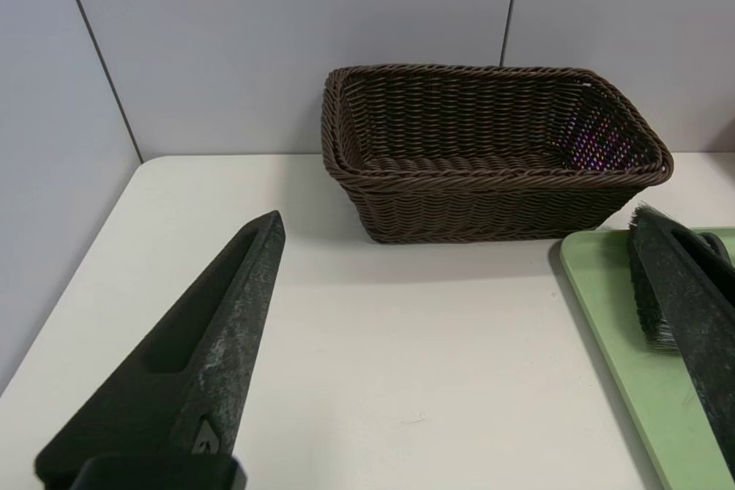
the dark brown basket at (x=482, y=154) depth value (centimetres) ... 55
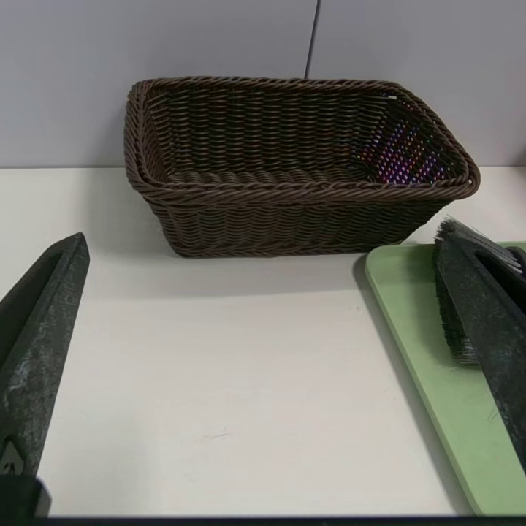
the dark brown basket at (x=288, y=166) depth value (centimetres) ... 55
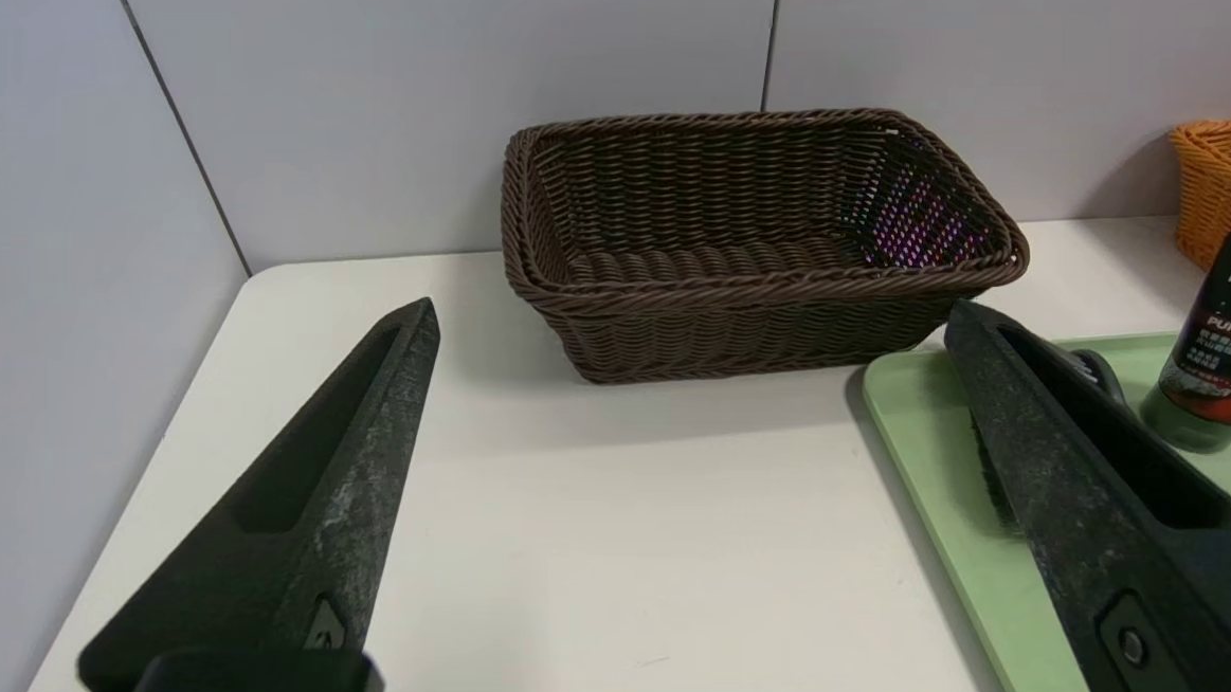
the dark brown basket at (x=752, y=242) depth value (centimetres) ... 54
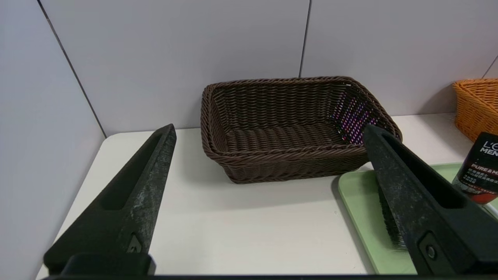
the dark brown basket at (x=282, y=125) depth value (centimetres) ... 53
